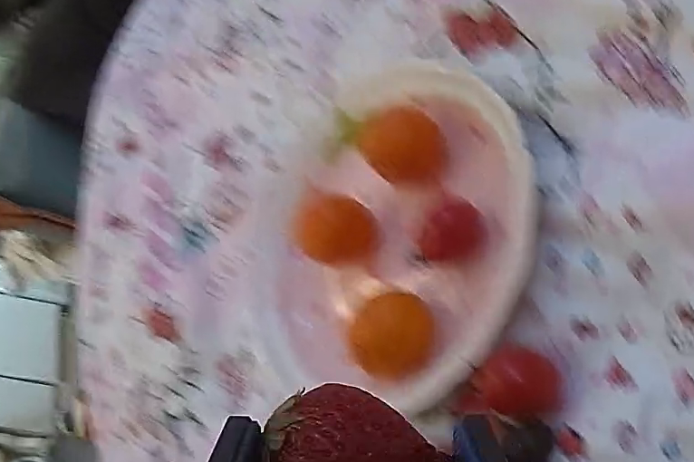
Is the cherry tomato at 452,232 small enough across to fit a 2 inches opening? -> yes
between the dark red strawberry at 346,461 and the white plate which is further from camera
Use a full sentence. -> In this photo, of the dark red strawberry at 346,461 and the white plate, the more distant one is the white plate.
